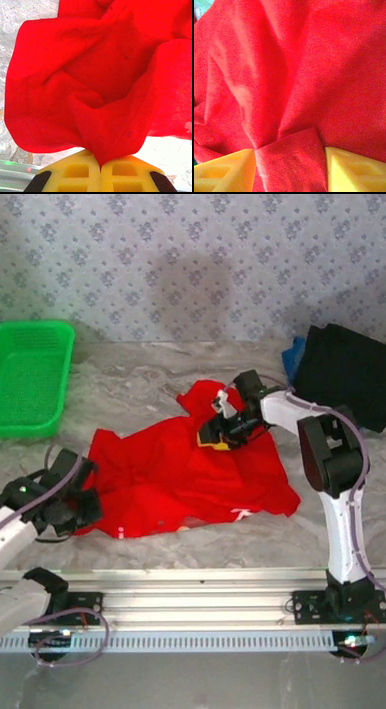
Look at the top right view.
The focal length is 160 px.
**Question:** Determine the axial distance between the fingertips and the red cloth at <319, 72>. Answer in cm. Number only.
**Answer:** 1.0

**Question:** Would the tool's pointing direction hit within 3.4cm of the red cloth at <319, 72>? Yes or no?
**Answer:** No.

